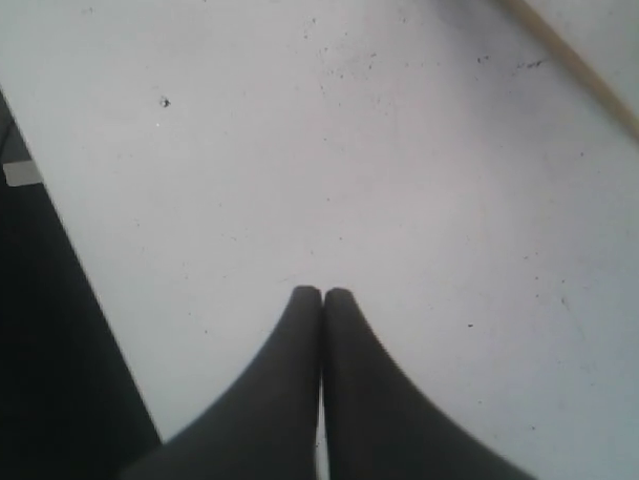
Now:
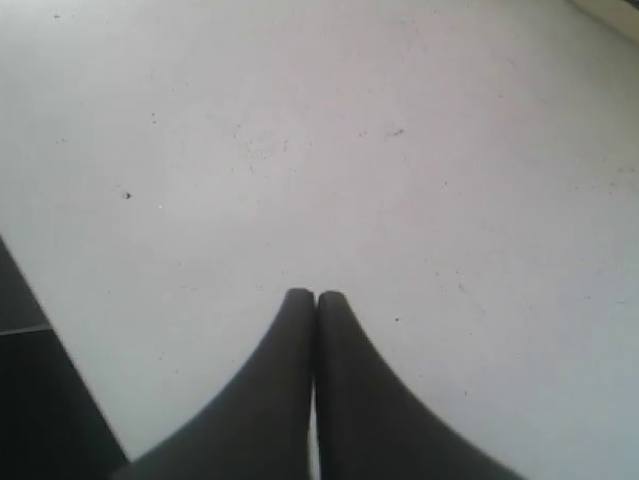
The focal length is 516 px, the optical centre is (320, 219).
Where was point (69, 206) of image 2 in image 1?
[100, 105]
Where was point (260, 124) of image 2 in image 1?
[343, 25]
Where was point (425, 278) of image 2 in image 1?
[519, 281]
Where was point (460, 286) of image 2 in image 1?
[563, 300]
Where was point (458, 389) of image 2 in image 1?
[528, 426]
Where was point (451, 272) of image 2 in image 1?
[556, 279]
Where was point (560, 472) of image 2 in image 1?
out of view
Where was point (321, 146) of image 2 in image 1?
[419, 71]
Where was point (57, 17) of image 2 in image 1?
out of view
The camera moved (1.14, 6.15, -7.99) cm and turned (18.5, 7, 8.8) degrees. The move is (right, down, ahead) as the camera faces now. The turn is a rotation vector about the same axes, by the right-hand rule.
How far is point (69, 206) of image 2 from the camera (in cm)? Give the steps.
Same point in image 1: (100, 105)
Lens distortion: small
With the camera's turn undone = (100, 105) rotated by (-18.5, -7, -8.8) degrees = (20, 313)
Shift in y = 313 - 206 = 107 px
Pixels from centre = 313 - 219 = 94 px
Depth = (focal length * move down - pixels from centre * move ahead) / shift = (516 * 6.15 - 94 * (-7.99)) / 107 = (3173.4 - (-751.06)) / 107 = 3924.46 / 107 = 36.7 cm
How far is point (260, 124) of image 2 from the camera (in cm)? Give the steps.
Same point in image 1: (343, 25)
Lens distortion: small
With the camera's turn undone = (343, 25) rotated by (-18.5, -7, -8.8) degrees = (264, 203)
Shift in y = 203 - 124 = 79 px
Pixels from centre = 203 - 219 = -16 px
Depth = (focal length * move down - pixels from centre * move ahead) / shift = (516 * 6.15 - (-16) * (-7.99)) / 79 = (3173.4 - 127.84) / 79 = 3045.56 / 79 = 38.6 cm
